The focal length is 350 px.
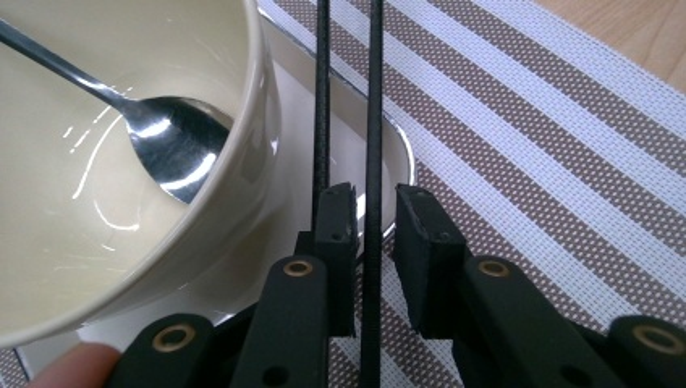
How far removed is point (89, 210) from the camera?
13.9cm

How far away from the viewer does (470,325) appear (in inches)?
2.70

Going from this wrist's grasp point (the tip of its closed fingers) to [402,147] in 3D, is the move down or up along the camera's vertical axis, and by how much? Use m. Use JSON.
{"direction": "up", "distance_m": 0.024}

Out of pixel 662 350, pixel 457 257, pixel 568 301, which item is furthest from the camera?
pixel 568 301

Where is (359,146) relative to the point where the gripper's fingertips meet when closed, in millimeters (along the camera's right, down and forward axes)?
(-3, -25, 26)

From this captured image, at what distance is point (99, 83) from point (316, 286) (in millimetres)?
113

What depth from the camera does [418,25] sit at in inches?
5.95

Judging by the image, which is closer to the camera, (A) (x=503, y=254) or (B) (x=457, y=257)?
(B) (x=457, y=257)

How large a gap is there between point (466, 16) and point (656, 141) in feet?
0.277

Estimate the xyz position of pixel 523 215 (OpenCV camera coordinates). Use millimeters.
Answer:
(64, 8, 123)

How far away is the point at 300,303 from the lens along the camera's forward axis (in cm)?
6.0

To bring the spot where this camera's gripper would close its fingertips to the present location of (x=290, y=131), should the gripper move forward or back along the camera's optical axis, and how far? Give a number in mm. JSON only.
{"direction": "forward", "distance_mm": 34}

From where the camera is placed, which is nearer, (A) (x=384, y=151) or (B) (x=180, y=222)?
(B) (x=180, y=222)

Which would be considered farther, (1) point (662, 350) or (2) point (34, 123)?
(2) point (34, 123)

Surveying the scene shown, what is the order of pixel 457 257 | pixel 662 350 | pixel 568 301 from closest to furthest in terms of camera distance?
pixel 662 350, pixel 457 257, pixel 568 301

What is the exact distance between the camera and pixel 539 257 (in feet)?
0.387

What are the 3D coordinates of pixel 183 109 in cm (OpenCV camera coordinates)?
(-5.5, -2.9, 12.1)

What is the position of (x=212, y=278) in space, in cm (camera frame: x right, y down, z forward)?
(-5.0, 3.3, 13.6)

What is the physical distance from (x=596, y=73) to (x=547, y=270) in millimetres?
78

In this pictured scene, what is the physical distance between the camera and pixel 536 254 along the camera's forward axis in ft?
0.388

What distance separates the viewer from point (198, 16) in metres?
0.117

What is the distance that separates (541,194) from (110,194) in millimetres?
165

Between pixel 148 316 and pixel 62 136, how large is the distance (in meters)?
0.079

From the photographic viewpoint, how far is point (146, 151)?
4.83 inches

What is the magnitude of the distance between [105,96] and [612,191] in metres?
0.179

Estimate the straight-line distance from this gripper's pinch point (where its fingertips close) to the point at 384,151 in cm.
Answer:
3.1

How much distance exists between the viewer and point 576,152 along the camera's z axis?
0.125m
